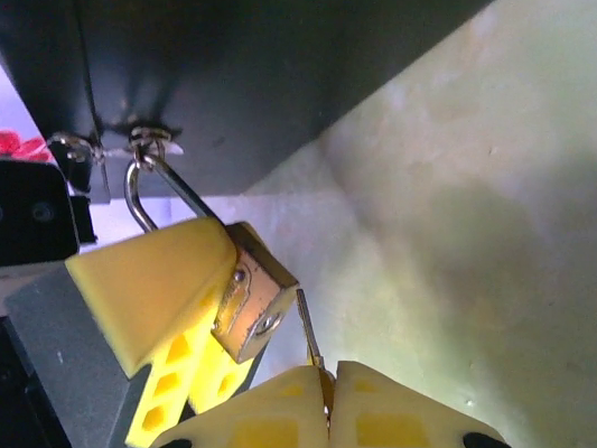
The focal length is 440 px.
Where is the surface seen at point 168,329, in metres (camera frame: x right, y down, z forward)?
(-0.030, 0.025, 0.104)

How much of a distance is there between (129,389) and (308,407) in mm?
51

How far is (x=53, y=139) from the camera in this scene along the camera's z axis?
124 millimetres

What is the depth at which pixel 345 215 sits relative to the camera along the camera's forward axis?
14.2 centimetres

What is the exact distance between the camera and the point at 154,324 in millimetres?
104

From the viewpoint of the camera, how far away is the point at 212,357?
5.01 inches

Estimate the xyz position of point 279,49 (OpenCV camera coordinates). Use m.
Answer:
(-0.004, -0.036, 0.090)

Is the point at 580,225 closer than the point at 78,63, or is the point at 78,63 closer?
the point at 580,225

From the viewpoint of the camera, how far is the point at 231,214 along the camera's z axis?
0.958ft

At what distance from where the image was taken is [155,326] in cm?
10.4

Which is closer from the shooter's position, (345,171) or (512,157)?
(512,157)

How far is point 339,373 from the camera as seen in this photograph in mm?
85

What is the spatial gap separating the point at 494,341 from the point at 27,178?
0.171 m

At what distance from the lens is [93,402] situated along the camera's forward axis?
0.356 feet

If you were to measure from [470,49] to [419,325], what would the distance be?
0.065 metres

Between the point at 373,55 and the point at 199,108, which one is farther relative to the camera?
the point at 199,108

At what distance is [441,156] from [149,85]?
6.8 cm

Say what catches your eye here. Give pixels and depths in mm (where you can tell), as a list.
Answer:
- padlock (258, 297): 111 mm
- key (309, 334)
